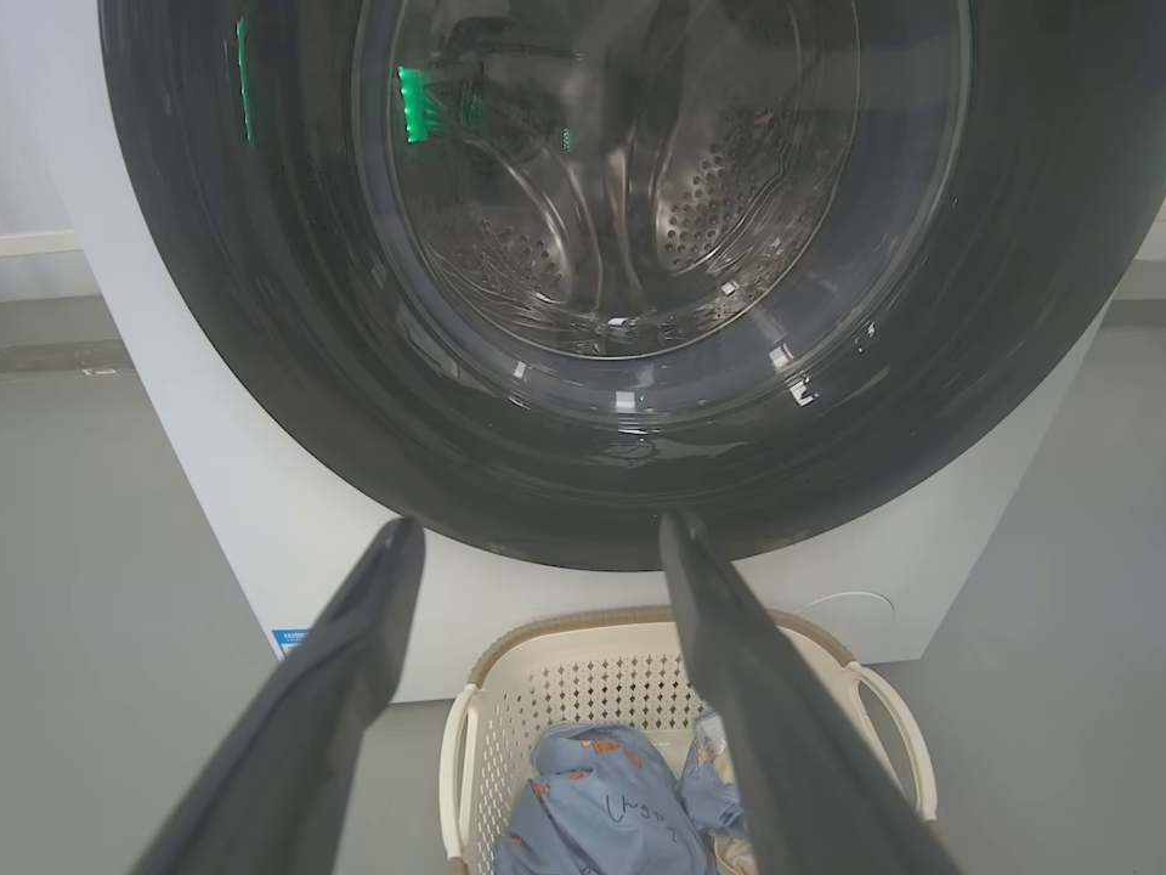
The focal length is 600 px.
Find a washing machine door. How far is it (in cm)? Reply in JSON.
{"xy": [269, 388], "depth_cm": 31.9}
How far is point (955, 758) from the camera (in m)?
0.492
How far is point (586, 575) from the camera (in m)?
0.449
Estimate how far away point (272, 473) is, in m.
0.377
